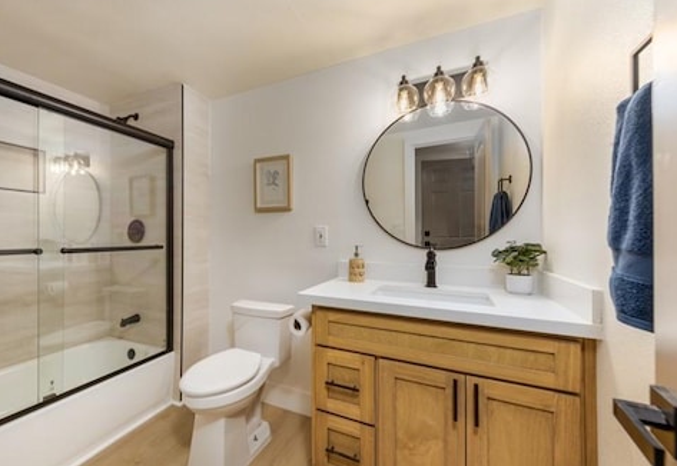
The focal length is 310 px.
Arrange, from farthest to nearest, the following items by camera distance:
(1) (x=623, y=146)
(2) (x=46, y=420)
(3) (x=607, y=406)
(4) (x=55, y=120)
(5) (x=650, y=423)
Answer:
1. (4) (x=55, y=120)
2. (2) (x=46, y=420)
3. (3) (x=607, y=406)
4. (1) (x=623, y=146)
5. (5) (x=650, y=423)

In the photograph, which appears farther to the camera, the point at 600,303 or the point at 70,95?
the point at 70,95

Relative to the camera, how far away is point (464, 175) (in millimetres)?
1704

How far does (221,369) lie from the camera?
4.79 ft

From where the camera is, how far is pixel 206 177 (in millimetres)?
2188

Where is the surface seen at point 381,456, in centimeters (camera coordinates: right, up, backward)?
(15, -87, -123)

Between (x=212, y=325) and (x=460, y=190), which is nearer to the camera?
(x=460, y=190)

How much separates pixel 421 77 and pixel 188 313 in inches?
81.4

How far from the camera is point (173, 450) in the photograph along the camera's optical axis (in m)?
1.49

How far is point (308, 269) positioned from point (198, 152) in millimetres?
1178

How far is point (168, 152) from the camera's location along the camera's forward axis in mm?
1988

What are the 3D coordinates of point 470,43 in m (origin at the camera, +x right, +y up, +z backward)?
(0.64, 0.96, -1.69)

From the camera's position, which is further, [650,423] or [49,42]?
[49,42]

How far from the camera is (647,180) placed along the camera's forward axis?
62cm

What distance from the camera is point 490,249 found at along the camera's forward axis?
1668mm

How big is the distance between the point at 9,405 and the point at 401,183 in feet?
7.37

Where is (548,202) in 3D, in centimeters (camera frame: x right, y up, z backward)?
(91, 14, -153)

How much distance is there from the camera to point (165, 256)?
2.00 meters

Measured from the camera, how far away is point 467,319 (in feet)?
3.69

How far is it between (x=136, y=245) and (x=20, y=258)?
62cm

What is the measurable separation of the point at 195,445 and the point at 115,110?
2.36 metres

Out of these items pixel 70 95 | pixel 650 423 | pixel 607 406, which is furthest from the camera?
pixel 70 95

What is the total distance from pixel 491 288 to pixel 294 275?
1.09 m
